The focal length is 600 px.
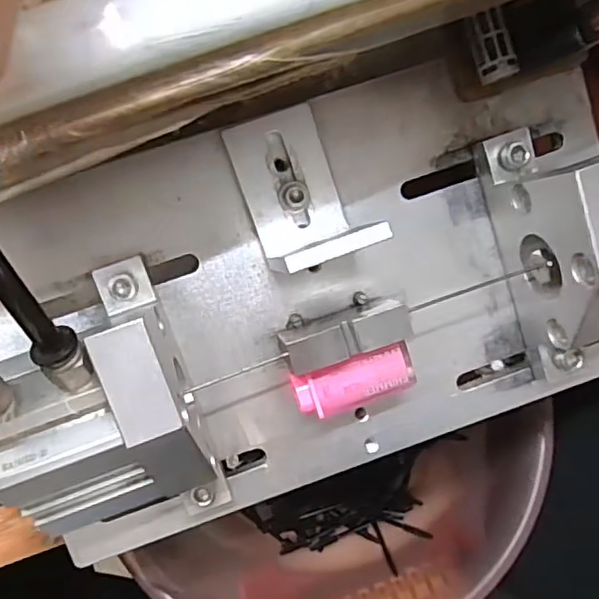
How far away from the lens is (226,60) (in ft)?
0.55

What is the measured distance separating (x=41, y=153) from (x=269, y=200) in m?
0.10

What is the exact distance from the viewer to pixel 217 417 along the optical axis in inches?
10.20

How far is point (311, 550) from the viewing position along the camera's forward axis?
541mm

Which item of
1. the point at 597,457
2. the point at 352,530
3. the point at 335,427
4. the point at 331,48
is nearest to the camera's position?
the point at 331,48

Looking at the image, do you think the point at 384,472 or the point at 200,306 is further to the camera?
the point at 384,472

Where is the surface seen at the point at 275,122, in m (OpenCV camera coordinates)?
(-0.010, -0.071, 0.246)

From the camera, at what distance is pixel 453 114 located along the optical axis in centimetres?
26.3

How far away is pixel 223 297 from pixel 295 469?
83 millimetres

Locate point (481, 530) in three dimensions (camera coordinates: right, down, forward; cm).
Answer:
(15.1, 19.4, 50.5)

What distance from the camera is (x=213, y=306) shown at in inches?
10.04

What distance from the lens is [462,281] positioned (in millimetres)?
270

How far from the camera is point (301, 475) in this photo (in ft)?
0.87

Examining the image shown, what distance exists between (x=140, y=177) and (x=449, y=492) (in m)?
0.42

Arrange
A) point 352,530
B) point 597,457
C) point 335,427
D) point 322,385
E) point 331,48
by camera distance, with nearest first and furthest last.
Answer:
point 331,48, point 322,385, point 335,427, point 597,457, point 352,530

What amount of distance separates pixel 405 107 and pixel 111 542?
0.733 feet

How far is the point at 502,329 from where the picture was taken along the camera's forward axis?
274 millimetres

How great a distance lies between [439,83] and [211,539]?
1.397ft

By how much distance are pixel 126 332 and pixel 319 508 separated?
418 millimetres

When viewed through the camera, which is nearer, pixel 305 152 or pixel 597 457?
pixel 305 152

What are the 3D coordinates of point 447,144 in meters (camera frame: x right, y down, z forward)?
(0.063, -0.066, 0.263)

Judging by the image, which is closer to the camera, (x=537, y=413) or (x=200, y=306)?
(x=200, y=306)

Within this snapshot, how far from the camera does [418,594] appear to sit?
485 mm
